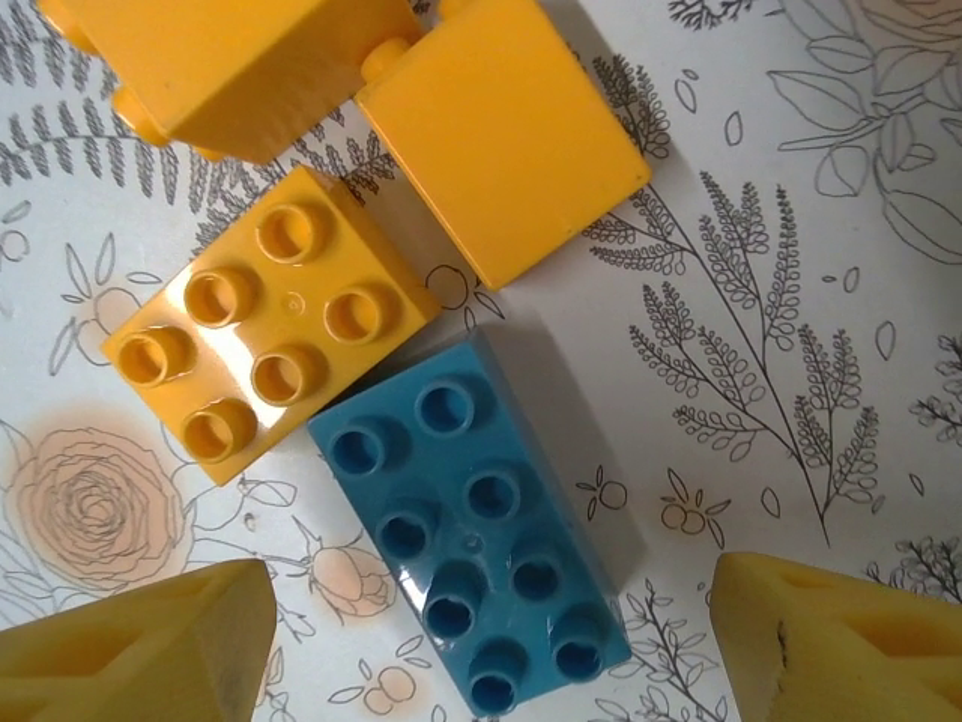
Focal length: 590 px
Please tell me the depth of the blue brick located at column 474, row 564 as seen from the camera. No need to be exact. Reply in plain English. 100 millimetres or so.
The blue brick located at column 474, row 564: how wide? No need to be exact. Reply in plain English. That'd be about 32 millimetres.
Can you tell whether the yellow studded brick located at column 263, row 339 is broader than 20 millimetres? Yes
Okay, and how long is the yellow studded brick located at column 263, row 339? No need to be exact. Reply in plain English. It comes to about 49 millimetres.
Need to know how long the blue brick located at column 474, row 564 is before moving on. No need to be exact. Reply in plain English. About 62 millimetres.
